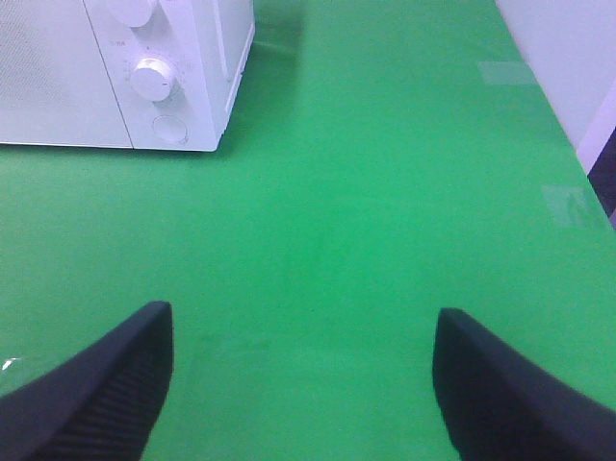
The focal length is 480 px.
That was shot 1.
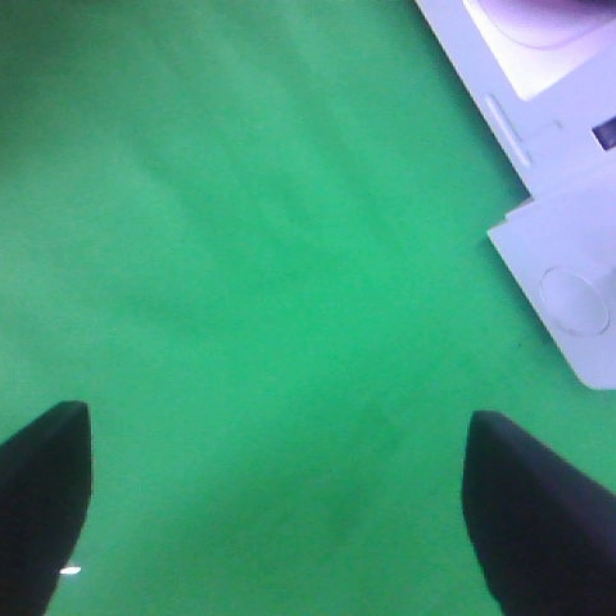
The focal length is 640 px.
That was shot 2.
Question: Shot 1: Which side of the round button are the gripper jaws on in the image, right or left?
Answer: Right.

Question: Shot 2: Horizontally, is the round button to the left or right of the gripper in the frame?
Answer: Right.

